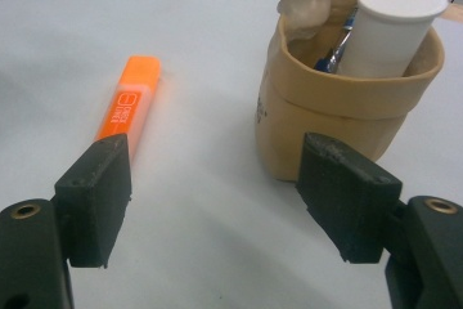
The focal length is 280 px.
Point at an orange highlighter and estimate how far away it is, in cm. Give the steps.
Pixel: (124, 119)
Edge pixels: (113, 99), (147, 111)
Span in the image = √((147 - 113)² + (111 - 99)²) = 36 px
Real span ≈ 2.5 cm
Depth = focal length × real span / span in the image = 280 × 2.5 / 36 = 19.4 cm
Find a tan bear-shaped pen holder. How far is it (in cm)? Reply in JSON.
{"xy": [351, 108], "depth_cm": 11.2}
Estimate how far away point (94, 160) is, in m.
0.08
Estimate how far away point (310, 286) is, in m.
0.13
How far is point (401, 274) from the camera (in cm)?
6.3
